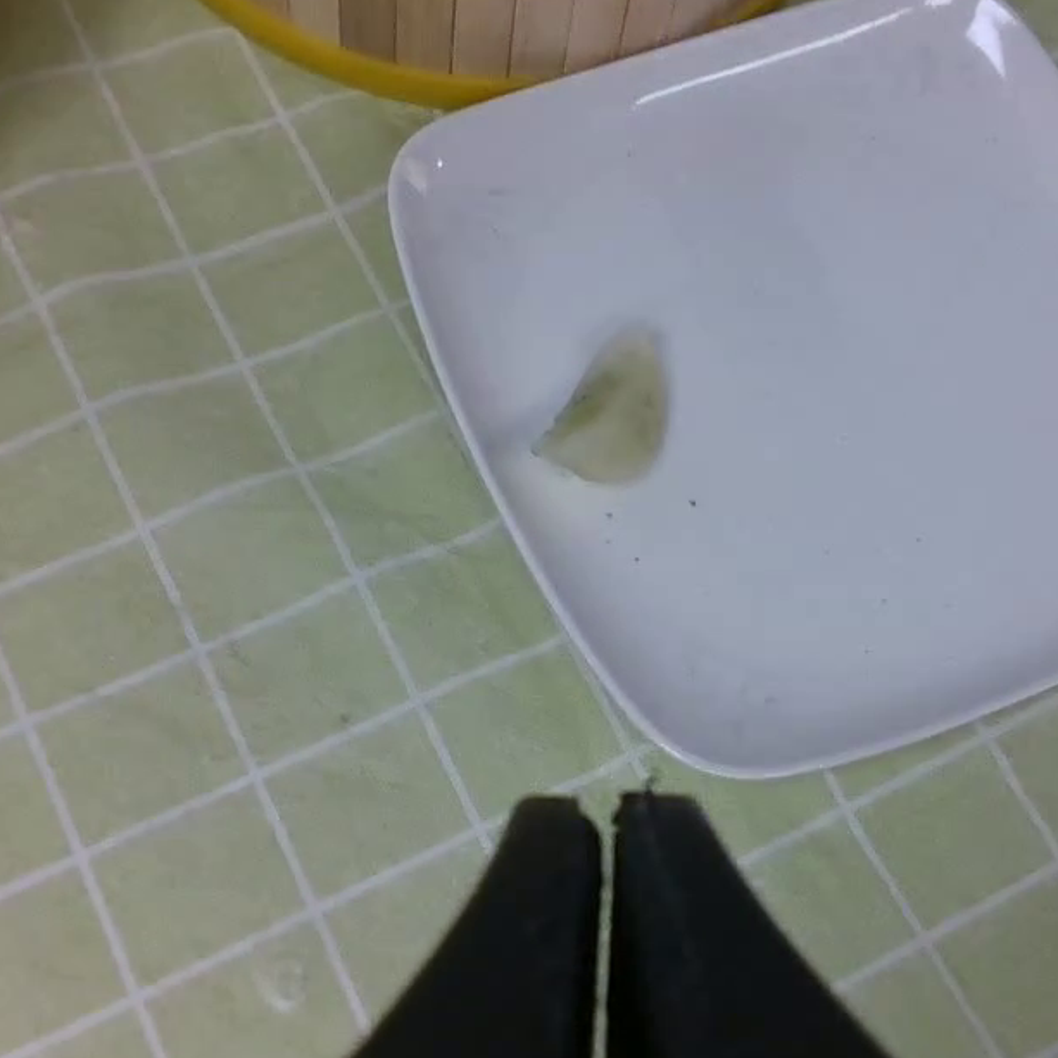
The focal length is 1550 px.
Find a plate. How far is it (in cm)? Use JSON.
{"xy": [848, 401], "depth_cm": 48.2}
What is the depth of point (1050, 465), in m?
0.480
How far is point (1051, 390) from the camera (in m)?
0.491
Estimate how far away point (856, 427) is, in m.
0.479
